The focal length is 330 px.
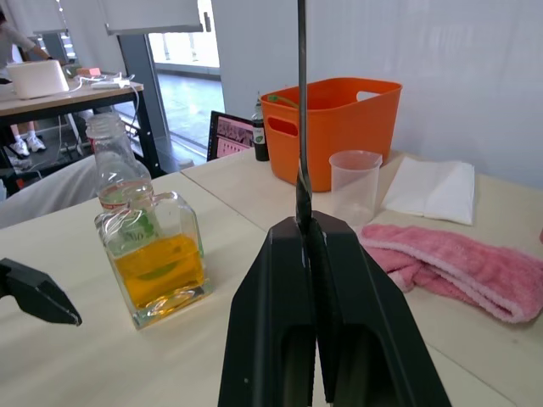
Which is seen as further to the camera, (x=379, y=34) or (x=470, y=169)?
(x=379, y=34)

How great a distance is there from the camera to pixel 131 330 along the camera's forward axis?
13.49 inches

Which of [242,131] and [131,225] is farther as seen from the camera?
[242,131]

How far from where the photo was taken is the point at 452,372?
28.1 centimetres

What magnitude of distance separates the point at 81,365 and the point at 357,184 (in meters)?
0.38

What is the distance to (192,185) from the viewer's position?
0.63 metres

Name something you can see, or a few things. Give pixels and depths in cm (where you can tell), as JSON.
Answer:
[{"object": "juice bottle", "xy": [114, 175], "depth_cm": 36.4}, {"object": "square bottle", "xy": [157, 258], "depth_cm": 32.3}, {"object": "stem", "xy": [301, 111]}]

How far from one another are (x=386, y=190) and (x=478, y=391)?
347mm

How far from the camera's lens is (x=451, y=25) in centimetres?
66.1

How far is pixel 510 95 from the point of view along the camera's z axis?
24.39 inches

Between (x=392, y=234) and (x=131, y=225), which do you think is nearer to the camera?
(x=131, y=225)

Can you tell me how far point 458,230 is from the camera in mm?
458

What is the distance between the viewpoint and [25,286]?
0.659 ft

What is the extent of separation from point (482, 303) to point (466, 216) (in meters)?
0.19

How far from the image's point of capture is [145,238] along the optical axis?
312 mm

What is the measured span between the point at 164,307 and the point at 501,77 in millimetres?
702

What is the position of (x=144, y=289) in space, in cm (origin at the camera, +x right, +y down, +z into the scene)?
(-12.5, 8.8, 33.0)

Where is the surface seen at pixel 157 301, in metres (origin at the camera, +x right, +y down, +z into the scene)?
(-0.117, 0.103, 0.342)
